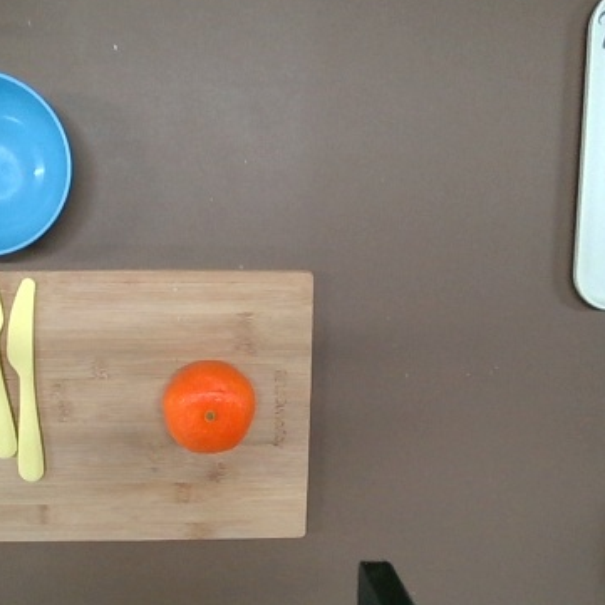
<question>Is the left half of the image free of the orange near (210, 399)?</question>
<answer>no</answer>
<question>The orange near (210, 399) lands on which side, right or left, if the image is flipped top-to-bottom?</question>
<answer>left</answer>
